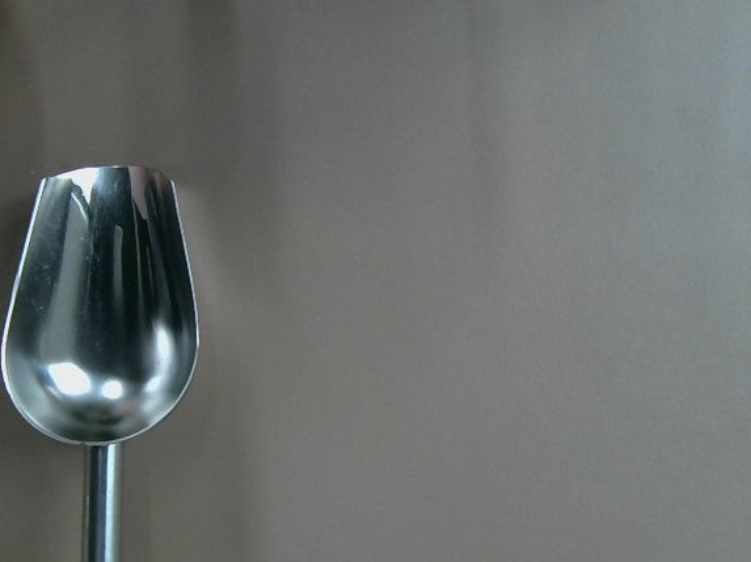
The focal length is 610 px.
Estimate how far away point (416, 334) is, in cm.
33.7
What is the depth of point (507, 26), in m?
0.33
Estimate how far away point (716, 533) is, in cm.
34.0
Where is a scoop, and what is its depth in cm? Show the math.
Location: (100, 337)
Edge pixels: (3, 374), (171, 409)
Size in pixels = √((171 − 3)² + (409 − 374)²) = 172 px
True size ≈ 8.4 cm
Distance from the camera = focal length × true size / size in pixels = 610 × 8.4 / 172 = 29.8 cm
